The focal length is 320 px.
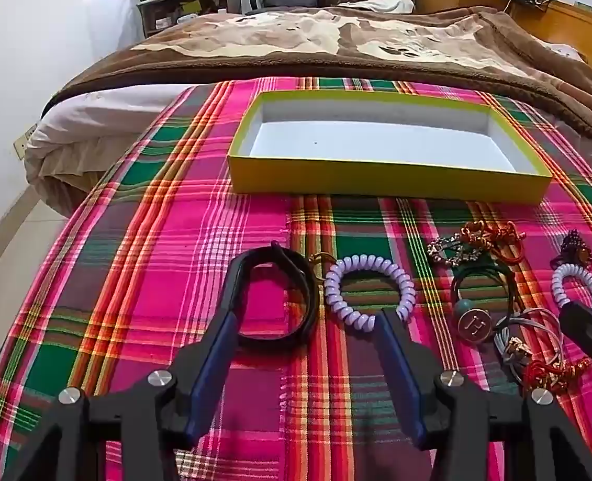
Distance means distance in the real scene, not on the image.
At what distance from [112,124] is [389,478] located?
2.270 feet

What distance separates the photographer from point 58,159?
582mm

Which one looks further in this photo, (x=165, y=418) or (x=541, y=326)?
(x=541, y=326)

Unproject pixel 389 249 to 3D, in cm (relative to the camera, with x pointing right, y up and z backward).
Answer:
(6.2, -0.6, -21.0)

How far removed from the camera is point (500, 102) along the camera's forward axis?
402 mm

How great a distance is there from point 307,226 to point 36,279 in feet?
0.724

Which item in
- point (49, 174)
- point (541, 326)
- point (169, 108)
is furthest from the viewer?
point (49, 174)

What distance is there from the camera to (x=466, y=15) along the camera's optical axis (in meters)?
1.321

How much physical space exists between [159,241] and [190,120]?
0.207 metres

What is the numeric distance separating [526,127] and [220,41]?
88.0 centimetres

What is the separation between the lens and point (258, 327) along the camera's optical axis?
174 millimetres

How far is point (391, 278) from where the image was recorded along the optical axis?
193mm

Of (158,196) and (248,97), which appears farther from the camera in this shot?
(248,97)

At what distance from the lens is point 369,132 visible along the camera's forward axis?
12.69 inches

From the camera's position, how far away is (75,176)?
24.21 inches

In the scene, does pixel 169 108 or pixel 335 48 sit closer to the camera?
pixel 169 108

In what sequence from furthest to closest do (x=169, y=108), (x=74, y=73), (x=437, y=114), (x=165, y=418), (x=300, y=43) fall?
(x=74, y=73) > (x=300, y=43) > (x=169, y=108) > (x=437, y=114) > (x=165, y=418)

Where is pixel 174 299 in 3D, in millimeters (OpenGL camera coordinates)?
(-75, -36, -187)

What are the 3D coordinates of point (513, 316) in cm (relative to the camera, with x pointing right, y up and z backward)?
(13.5, -4.8, -16.3)

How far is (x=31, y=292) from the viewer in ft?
0.607

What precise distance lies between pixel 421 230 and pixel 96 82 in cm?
74.2

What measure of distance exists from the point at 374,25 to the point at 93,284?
156.7 cm

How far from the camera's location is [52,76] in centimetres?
110.6
